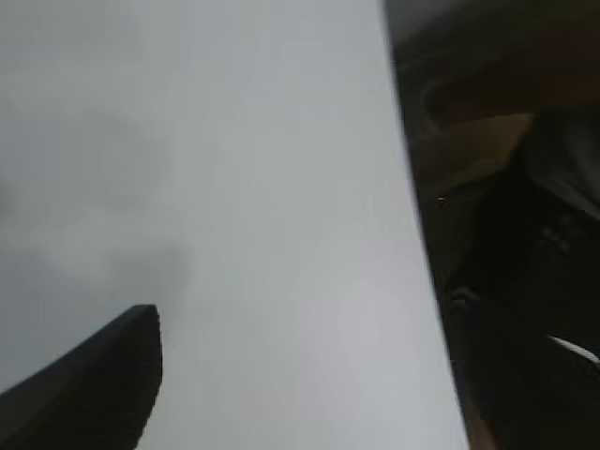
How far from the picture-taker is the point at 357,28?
15.53 inches

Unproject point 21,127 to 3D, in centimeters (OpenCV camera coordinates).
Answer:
(-16.9, -5.2, 29.2)

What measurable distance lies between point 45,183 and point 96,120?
1.95 inches

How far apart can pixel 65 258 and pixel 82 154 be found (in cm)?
6.5

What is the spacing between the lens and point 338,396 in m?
0.335

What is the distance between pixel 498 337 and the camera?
0.103 meters

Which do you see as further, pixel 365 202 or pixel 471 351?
pixel 365 202

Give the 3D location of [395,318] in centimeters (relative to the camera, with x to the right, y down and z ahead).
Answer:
(6.9, 7.8, 35.9)

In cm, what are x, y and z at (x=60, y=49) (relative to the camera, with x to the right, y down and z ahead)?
(-15.5, -10.5, 31.0)

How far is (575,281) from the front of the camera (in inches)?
20.87

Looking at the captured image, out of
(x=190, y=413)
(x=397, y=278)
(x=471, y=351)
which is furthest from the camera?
(x=397, y=278)

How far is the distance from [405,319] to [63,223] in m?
0.242

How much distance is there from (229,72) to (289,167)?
0.264 ft

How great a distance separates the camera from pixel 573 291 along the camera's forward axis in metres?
0.528

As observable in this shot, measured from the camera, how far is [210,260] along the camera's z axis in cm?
31.6

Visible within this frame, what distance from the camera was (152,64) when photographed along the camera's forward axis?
1.069 feet

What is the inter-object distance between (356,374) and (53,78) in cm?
28.1

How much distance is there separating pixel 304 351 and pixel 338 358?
1.04 inches

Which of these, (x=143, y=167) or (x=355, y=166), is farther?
(x=355, y=166)

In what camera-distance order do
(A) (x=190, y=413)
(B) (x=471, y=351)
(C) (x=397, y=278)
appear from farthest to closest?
(C) (x=397, y=278), (A) (x=190, y=413), (B) (x=471, y=351)

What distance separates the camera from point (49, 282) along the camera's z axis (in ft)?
0.923

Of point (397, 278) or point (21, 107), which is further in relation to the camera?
point (397, 278)

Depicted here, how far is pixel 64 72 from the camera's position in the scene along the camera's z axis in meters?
0.307
